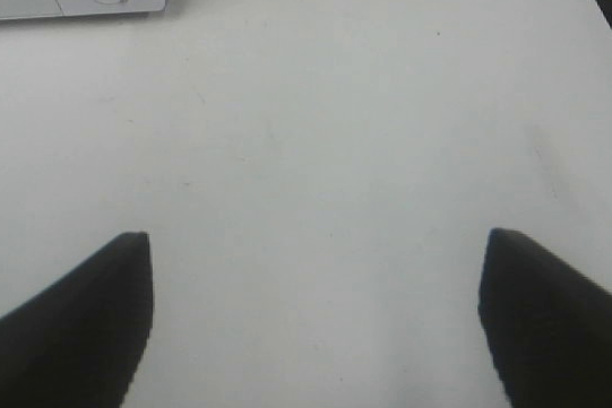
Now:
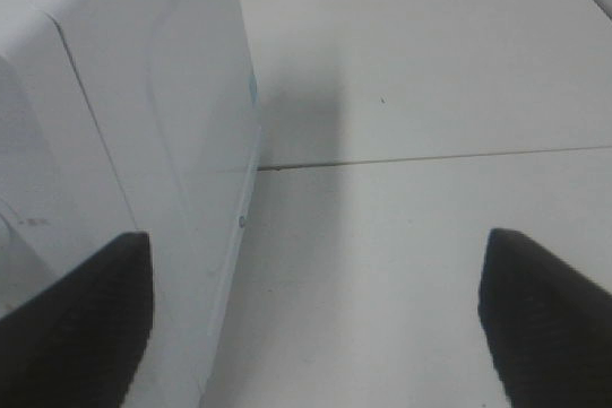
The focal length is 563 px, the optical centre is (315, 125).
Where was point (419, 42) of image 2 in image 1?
out of view
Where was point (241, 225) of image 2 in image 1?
out of view
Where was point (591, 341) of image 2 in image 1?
on the gripper
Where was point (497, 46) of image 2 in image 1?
out of view
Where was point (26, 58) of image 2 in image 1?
out of view
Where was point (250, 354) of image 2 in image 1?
out of view
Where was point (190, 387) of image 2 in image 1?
out of view
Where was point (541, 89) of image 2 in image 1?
out of view
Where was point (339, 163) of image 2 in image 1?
out of view
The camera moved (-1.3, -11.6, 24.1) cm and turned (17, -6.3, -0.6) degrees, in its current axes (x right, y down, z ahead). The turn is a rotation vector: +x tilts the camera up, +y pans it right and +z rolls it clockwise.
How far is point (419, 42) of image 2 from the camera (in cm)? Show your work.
Match in image 1: out of view, so can't triangulate
Depth ~ 67.3 cm
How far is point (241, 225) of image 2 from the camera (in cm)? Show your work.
Match in image 1: out of view, so can't triangulate
Depth ~ 42.0 cm
